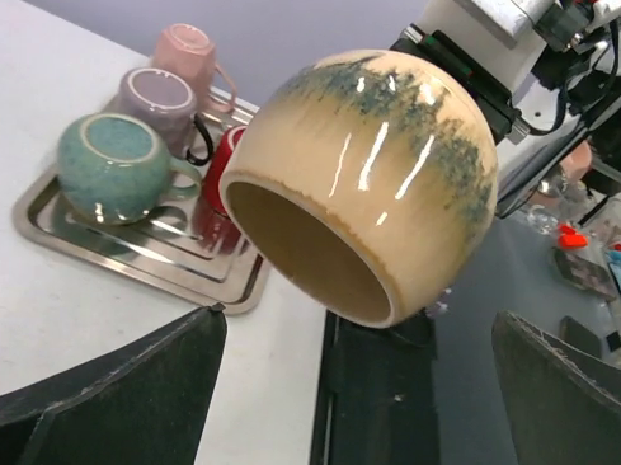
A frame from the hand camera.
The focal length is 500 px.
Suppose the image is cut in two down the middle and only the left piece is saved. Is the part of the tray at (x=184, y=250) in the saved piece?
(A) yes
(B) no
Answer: (A)
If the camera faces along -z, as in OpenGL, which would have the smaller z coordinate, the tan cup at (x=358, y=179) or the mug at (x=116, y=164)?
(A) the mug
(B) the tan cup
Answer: (A)
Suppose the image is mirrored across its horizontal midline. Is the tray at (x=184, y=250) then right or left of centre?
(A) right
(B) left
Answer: (B)
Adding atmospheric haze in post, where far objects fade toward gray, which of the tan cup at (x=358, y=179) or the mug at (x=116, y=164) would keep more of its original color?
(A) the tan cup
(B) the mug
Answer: (A)
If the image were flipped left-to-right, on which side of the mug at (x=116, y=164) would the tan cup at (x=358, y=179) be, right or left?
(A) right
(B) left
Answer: (B)
